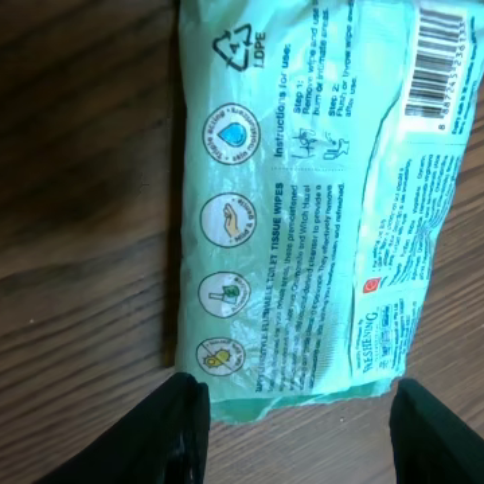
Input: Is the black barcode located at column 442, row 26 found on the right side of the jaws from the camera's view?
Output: Yes
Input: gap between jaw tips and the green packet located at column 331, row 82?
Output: Roughly 7 cm
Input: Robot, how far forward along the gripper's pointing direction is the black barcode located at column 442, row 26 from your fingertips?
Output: Roughly 4 cm
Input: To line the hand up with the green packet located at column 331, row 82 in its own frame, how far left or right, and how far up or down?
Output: 1 cm to the right, then 6 cm up
